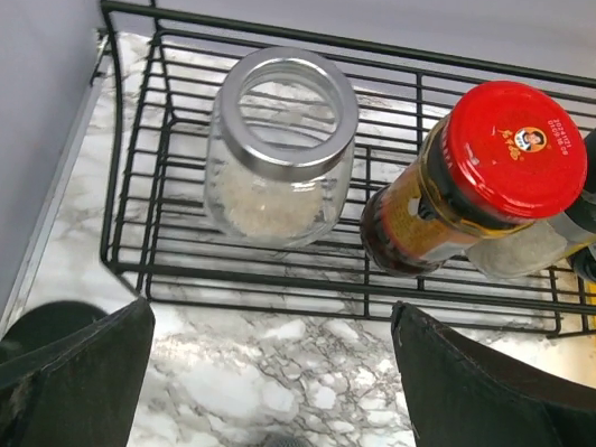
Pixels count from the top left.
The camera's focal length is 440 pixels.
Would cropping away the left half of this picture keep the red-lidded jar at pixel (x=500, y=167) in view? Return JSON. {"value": "yes"}
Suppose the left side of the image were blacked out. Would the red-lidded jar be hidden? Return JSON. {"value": "no"}
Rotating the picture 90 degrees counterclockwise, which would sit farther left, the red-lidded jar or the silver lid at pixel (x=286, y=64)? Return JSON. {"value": "the silver lid"}
